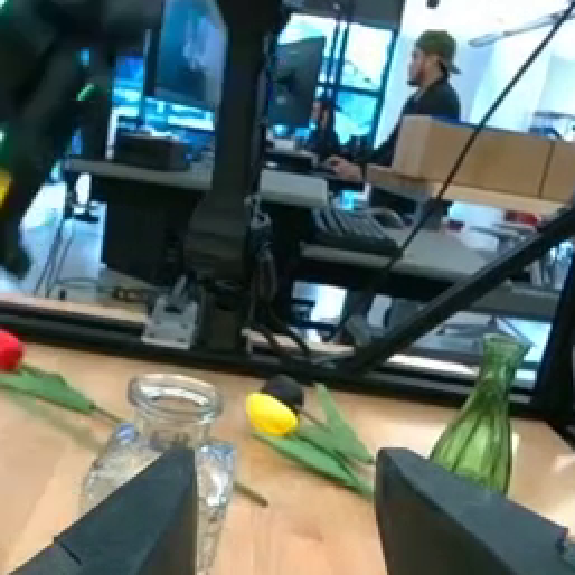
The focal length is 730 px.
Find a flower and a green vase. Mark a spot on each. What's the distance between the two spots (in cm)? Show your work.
Flower: pixel (271, 415), depth ≈ 62.0 cm
Green vase: pixel (475, 426), depth ≈ 50.2 cm
Difference in the image plane ≈ 13.3 cm
Depth difference = 62.0 − 50.2 = 11.8 cm
Straight-line distance = √(difference in the image plane² + depth difference²) = √(13.3² + 11.8²) = 17.8 cm
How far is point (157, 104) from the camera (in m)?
1.39
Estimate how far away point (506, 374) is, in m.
0.48
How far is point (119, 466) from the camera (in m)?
0.34
